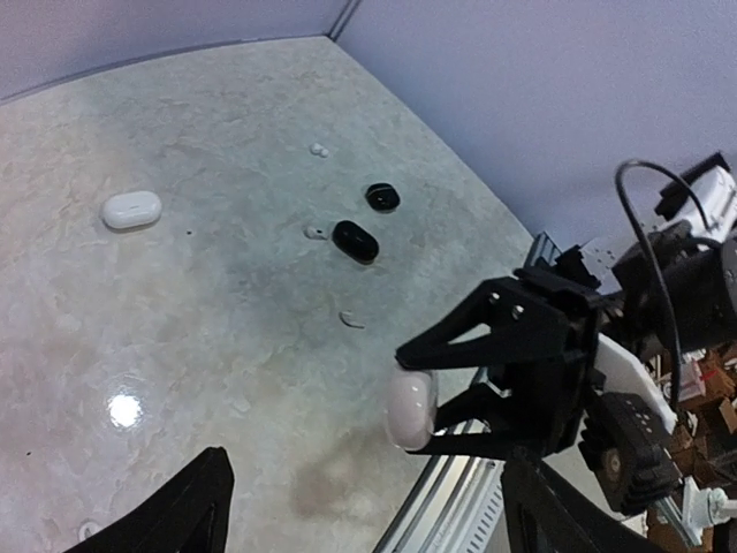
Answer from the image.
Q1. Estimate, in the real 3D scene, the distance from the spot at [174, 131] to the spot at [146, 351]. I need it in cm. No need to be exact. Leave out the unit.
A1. 30

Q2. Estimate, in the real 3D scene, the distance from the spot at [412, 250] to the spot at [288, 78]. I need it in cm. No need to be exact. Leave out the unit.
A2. 40

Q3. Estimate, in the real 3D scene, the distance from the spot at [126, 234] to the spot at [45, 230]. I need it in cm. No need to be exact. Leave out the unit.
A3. 9

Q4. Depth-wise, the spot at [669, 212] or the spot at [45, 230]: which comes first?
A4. spot at [45, 230]

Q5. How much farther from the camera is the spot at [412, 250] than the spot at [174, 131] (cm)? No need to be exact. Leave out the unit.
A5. 12

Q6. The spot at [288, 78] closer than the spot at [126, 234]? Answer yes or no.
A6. No

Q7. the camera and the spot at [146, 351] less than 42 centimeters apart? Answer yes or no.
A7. Yes

